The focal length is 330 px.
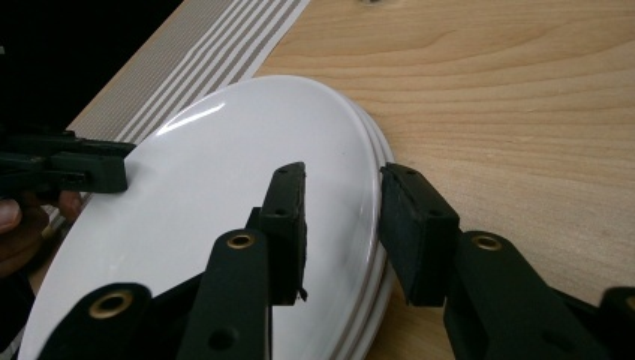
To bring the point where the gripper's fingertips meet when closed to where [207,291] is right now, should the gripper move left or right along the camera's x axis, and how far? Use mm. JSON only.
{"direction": "left", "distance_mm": 28}

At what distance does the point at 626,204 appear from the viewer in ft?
0.339

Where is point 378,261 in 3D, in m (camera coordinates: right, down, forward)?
(0.018, 0.024, 0.097)

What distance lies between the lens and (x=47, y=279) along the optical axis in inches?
7.85

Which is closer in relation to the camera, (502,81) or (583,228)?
(583,228)

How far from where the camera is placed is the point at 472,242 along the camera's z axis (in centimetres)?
7.1

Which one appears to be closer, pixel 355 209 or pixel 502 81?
pixel 355 209

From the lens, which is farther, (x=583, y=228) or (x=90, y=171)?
(x=90, y=171)

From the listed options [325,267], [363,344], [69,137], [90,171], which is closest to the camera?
[363,344]

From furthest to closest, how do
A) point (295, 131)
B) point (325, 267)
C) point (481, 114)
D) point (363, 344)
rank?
point (295, 131) > point (481, 114) > point (325, 267) > point (363, 344)

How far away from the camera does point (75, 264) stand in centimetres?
20.5

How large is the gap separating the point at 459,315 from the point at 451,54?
0.151 metres

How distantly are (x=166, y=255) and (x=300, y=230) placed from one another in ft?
0.491

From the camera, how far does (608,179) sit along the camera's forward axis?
0.110 m

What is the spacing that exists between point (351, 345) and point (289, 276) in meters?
0.030

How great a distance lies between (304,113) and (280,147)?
0.98 inches

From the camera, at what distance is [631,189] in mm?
105

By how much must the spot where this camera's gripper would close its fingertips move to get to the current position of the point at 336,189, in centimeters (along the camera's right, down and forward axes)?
(0.0, -0.2, 3.7)

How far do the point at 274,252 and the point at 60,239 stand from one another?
11.96 inches

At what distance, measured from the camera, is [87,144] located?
23.7 cm

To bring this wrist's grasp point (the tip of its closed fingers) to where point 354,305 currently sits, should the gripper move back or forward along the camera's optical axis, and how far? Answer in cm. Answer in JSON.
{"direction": "back", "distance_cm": 2.2}

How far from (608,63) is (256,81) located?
0.570ft

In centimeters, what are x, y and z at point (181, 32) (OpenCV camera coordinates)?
(-17.7, -19.4, 42.5)

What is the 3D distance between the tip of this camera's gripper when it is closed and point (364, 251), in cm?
2.2

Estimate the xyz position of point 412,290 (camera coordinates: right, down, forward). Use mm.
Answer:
(23, 26, 77)

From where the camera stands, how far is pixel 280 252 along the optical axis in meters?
0.076

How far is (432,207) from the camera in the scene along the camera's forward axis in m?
0.075
